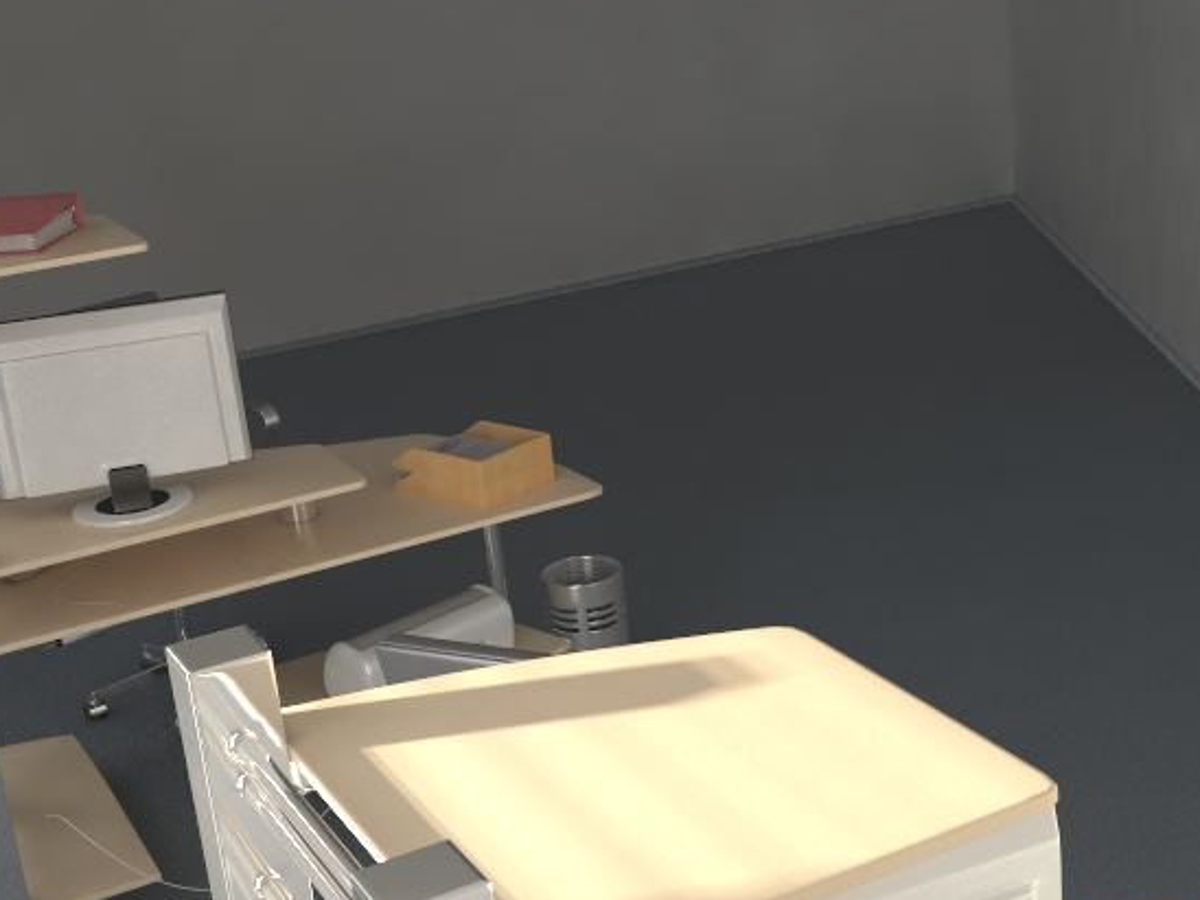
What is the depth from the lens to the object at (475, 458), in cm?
454.3
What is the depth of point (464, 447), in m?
4.54
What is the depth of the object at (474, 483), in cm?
456.2
